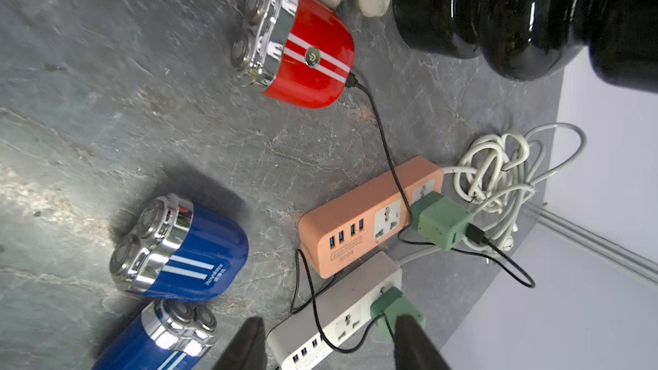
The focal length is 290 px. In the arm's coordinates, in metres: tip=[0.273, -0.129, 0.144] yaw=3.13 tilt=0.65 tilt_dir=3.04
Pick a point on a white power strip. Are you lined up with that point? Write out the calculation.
White power strip: at (299, 347)
Going straight down, the gripper lands at: (203, 167)
Error right in the picture ≈ 0.041 m
Error up in the picture ≈ -0.183 m
Picture right, in the arm's axes = (cos(yaw), sin(yaw)) = (cos(3.13), sin(3.13)) = (-1.000, 0.012)
Picture up, in the arm's axes = (-sin(yaw), cos(yaw)) = (-0.012, -1.000)
Move = error right * picture right + error up * picture up = 0.041 * (-1.000, 0.012) + (-0.183) * (-0.012, -1.000) = (-0.039, 0.183) m
Target = tip + move = (0.273, -0.129) + (-0.039, 0.183) = (0.234, 0.054) m
Distance to move = sqrt((-0.039)^2 + 0.183^2) = 0.187 m
Lined up (within 0.02 m)? 0.187 >= 0.02, so no
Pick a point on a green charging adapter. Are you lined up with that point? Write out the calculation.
Green charging adapter: at (393, 304)
Going straight down, the gripper lands at: (203, 167)
Error right in the picture ≈ 0.149 m
Error up in the picture ≈ -0.189 m
Picture right, in the arm's axes = (cos(yaw), sin(yaw)) = (cos(3.13), sin(3.13)) = (-1.000, 0.012)
Picture up, in the arm's axes = (-sin(yaw), cos(yaw)) = (-0.012, -1.000)
Move = error right * picture right + error up * picture up = 0.149 * (-1.000, 0.012) + (-0.189) * (-0.012, -1.000) = (-0.147, 0.191) m
Target = tip + move = (0.273, -0.129) + (-0.147, 0.191) = (0.126, 0.062) m
Distance to move = sqrt((-0.147)^2 + 0.191^2) = 0.241 m
Lined up (within 0.02 m)? 0.241 >= 0.02, so no
